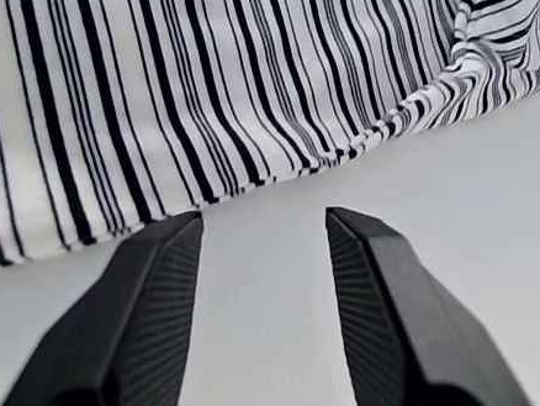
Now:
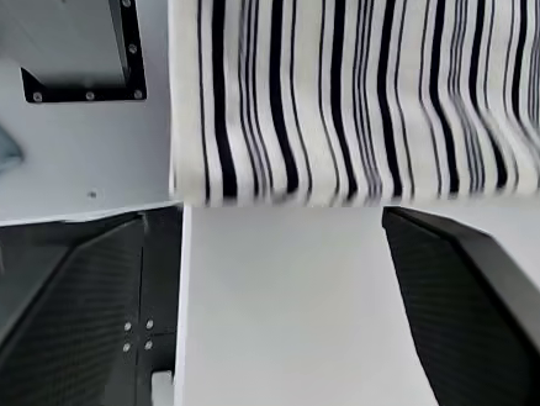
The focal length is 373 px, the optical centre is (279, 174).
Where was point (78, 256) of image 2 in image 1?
on the gripper
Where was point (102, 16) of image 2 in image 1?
out of view
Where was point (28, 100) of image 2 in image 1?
out of view
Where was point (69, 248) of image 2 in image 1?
on the gripper
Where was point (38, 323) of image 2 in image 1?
on the gripper
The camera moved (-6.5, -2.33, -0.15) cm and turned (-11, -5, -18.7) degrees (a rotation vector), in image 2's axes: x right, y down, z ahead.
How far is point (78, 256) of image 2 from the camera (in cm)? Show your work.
Same point in image 1: it moves with the camera, so can't triangulate
Depth by eye ≈ 7.1 cm
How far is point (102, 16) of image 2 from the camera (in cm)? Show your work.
Same point in image 1: out of view, so can't triangulate
Depth by eye ≈ 30.2 cm
